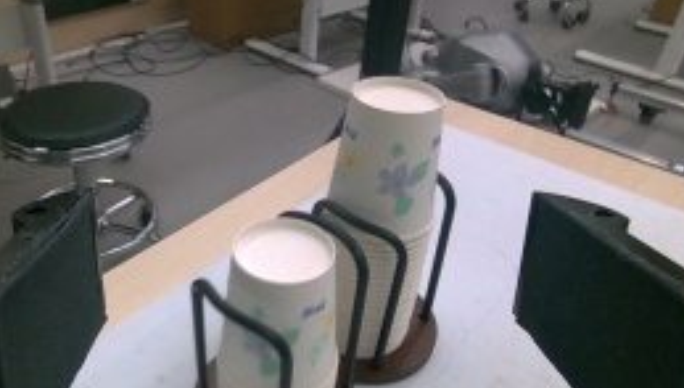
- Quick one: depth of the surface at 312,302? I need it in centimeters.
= 28.2
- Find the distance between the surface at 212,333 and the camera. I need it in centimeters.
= 42.2
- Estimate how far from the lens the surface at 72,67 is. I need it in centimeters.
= 231.5
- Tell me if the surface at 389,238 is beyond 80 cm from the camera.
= No.
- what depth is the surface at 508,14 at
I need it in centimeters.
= 328.1
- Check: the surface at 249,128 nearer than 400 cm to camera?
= Yes.
